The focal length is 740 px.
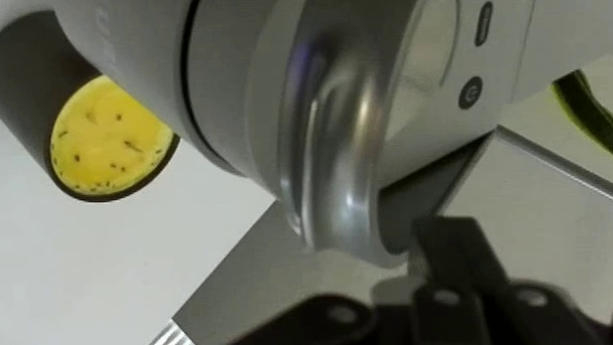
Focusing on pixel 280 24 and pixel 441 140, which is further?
pixel 441 140

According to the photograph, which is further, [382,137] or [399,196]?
[399,196]

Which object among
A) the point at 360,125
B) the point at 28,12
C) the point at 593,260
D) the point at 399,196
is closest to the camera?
the point at 360,125

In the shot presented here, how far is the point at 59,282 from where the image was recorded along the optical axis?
0.60 meters

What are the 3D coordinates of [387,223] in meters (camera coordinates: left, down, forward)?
(-0.025, 0.016, 0.228)

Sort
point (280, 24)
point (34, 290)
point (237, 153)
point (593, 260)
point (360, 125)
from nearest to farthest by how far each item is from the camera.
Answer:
point (360, 125) → point (280, 24) → point (237, 153) → point (34, 290) → point (593, 260)

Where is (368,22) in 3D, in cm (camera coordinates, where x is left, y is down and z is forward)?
(-1.4, -3.4, 16.8)

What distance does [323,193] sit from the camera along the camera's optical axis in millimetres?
184

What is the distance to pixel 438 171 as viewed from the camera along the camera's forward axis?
26.9 centimetres

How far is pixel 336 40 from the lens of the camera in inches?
6.75

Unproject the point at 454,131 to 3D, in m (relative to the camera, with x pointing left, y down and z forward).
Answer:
(-0.056, -0.015, 0.276)

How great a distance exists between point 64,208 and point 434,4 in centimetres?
41.6

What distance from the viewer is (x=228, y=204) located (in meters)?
0.69

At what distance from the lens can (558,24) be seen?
0.999 ft

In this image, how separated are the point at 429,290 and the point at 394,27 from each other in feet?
0.21

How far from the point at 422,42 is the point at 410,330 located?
0.13m

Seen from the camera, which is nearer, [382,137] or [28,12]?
[382,137]

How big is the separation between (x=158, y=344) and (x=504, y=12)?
102.2cm

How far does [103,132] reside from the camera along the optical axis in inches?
17.40

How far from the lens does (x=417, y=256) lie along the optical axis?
0.504 feet

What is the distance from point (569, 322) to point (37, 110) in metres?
0.37

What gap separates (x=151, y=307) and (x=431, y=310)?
1.952ft

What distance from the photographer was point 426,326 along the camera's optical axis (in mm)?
117
